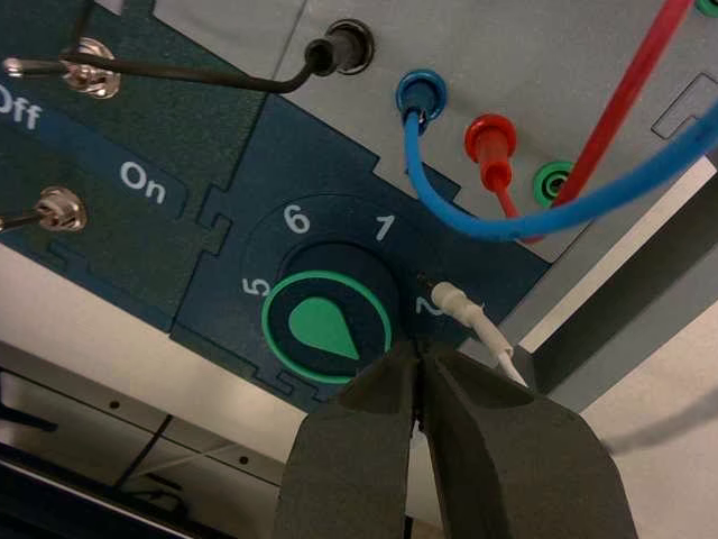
(1) From the camera, how far is pixel (95, 119)?
Solution: 156 mm, roughly.
(2) depth check: pixel (85, 326) beyond pixel (604, 106)? Answer yes or no.
Solution: Yes
(3) Ranking the knob near (324, 326) and the white plug near (459, 307) by distance from the camera, which comes out farther?
Solution: The knob is further.
(4) Give me the range from the camera to pixel (533, 431).
Solution: Roughly 78 mm from the viewpoint.
(5) i need the depth for pixel (365, 137)
Solution: Roughly 139 mm.
(6) Find the distance between pixel (110, 131) and the camera.
Solution: That's 157 mm.
